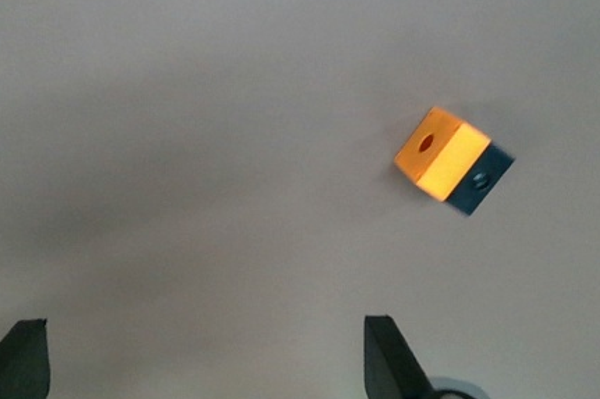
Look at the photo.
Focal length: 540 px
I need to know whether the block is less than 67 centimetres from the hand's fingertips.
Yes.
